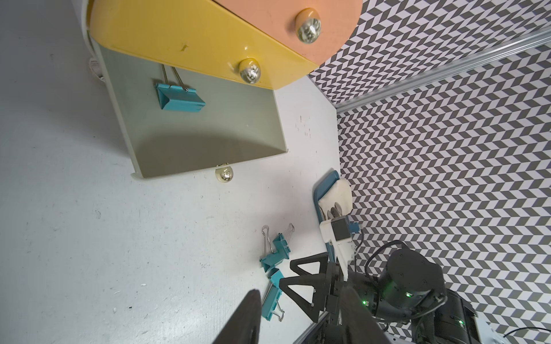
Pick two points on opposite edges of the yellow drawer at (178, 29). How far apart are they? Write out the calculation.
True size: about 21.1 cm
Edge pixels: (92, 8), (314, 63)
Size in the image = sqrt((314 - 92)^2 + (63 - 8)^2) = 229 px
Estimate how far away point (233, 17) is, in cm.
14.6
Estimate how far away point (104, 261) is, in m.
0.200
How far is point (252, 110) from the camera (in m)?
0.306
